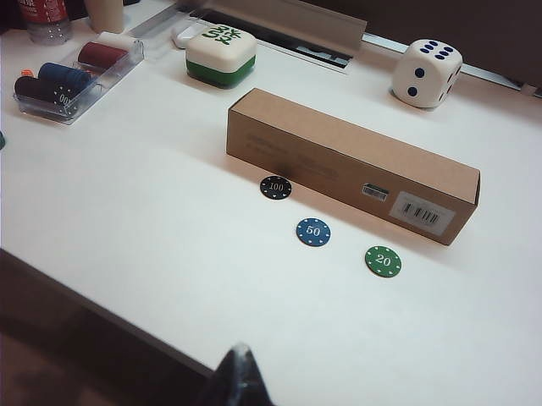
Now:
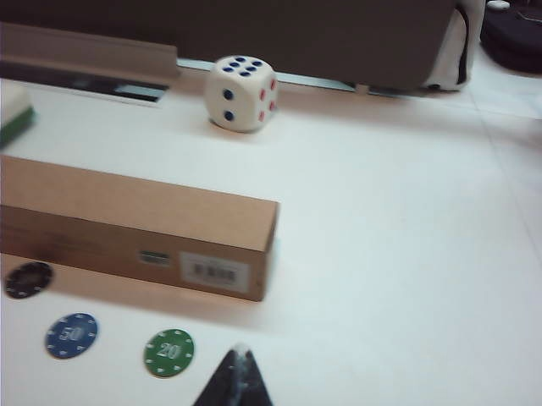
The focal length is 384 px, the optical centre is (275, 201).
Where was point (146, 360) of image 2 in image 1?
[367, 262]
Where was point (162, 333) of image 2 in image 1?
[376, 247]
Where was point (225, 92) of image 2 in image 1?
[418, 70]
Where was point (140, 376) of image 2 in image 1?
[364, 271]
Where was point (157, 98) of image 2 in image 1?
[345, 65]
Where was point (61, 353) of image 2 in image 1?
[309, 241]
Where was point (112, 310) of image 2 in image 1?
[337, 223]
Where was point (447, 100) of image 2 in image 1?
out of view
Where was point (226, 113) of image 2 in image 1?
[411, 89]
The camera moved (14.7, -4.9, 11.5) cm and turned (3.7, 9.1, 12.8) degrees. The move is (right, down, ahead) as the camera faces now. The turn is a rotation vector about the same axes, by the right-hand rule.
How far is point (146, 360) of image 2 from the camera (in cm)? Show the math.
In image 1: (367, 262)
Lens distortion: small
With the camera's turn undone = (367, 262) rotated by (-3.7, -9.1, -12.8) degrees = (319, 271)
Parallax in x = 319 − 146 = 173 px
Pixels from centre = 319 − 275 = 44 px
Depth = (focal length × move right − pixels from centre × move ahead) ÷ parallax = (384 × 14.7 − 44 × 11.5) ÷ 173 = (5644.8 − 506) ÷ 173 = 5138.8 ÷ 173 = 29.7 cm
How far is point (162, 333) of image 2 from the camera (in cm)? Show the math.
In image 1: (376, 247)
Lens distortion: small
With the camera's turn undone = (376, 247) rotated by (-3.7, -9.1, -12.8) degrees = (324, 254)
Parallax in x = 324 − 162 = 162 px
Pixels from centre = 324 − 275 = 49 px
Depth = (focal length × move right − pixels from centre × move ahead) ÷ parallax = (384 × 14.7 − 49 × 11.5) ÷ 162 = (5644.8 − 563.5) ÷ 162 = 5081.3 ÷ 162 = 31.4 cm
